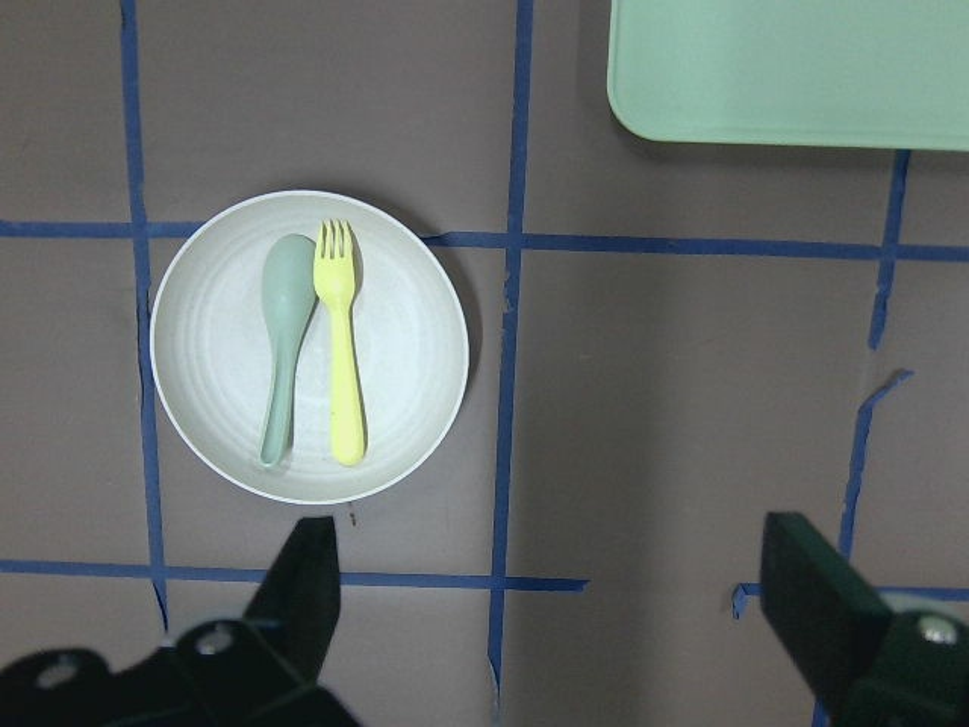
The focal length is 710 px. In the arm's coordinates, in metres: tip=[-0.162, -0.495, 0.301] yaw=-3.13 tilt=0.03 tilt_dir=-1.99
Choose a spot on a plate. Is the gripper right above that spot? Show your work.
Plate: at (411, 332)
Spot straight below the gripper: (519, 334)
Gap right in the picture ≈ -0.071 m
Gap up in the picture ≈ 0.003 m
Picture right, in the arm's axes = (cos(yaw), sin(yaw)) = (cos(-3.13), sin(-3.13)) = (-1.000, -0.012)
Picture up, in the arm's axes = (-sin(yaw), cos(yaw)) = (0.012, -1.000)
Move = gap right · picture right + gap up · picture up = -0.071 · (-1.000, -0.012) + 0.003 · (0.012, -1.000) = (0.071, -0.002) m
New position = tip + move = (-0.162, -0.495) + (0.071, -0.002) = (-0.091, -0.497) m
Length of the move = √(0.071² + (-0.002)²) = 0.071 m
Lined up (within 0.02 m)? 0.071 ≥ 0.02, so no
